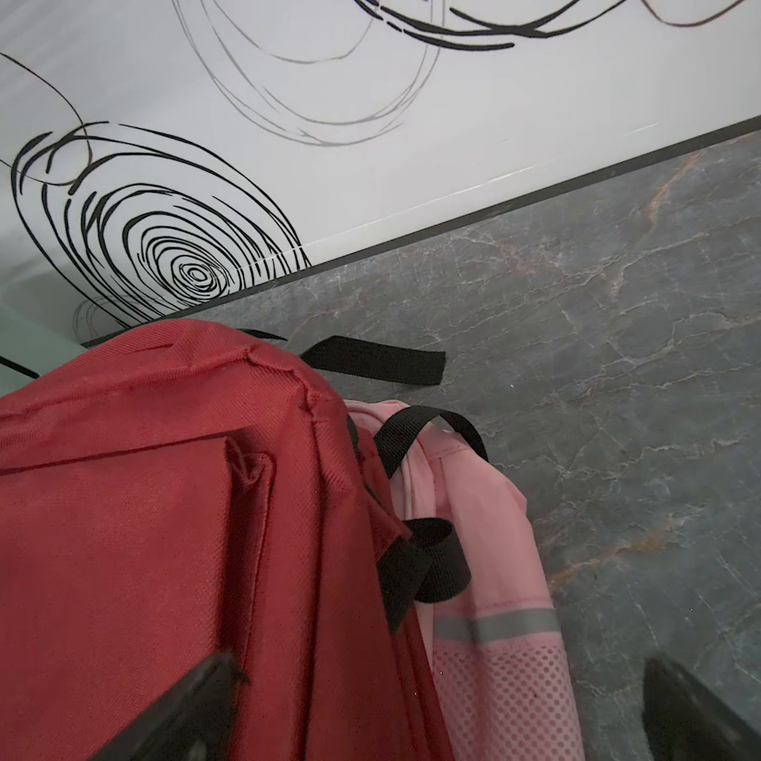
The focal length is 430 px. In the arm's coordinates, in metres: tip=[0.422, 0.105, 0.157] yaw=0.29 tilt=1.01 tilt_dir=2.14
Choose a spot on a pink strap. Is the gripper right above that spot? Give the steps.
Pink strap: at (488, 593)
Where the gripper would land: (549, 624)
Gap right in the image ≈ -0.026 m
Gap up in the image ≈ 0.012 m
Image right, in the arm's axes = (cos(yaw), sin(yaw)) = (cos(0.29), sin(0.29)) = (0.958, 0.286)
Image up, in the arm's axes = (-sin(yaw), cos(yaw)) = (-0.286, 0.958)
Move = gap right × image right + gap up × image up = -0.026 × (0.958, 0.286) + 0.012 × (-0.286, 0.958) = (-0.028, 0.004) m
Target = tip + move = (0.422, 0.105) + (-0.028, 0.004) = (0.394, 0.109) m
Length of the move = √((-0.028)² + 0.004²) = 0.028 m
Lined up (within 0.02 m)? 0.028 ≥ 0.02, so no
